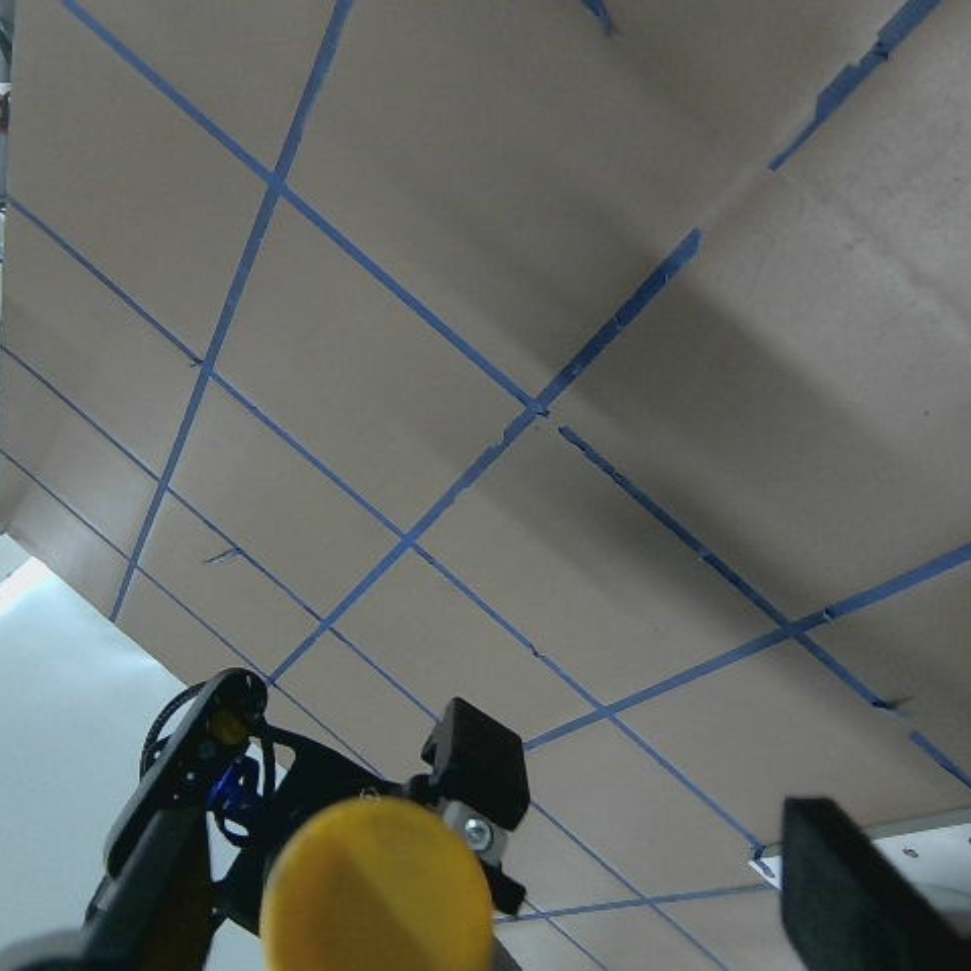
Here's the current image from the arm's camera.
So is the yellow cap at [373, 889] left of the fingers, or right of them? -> left
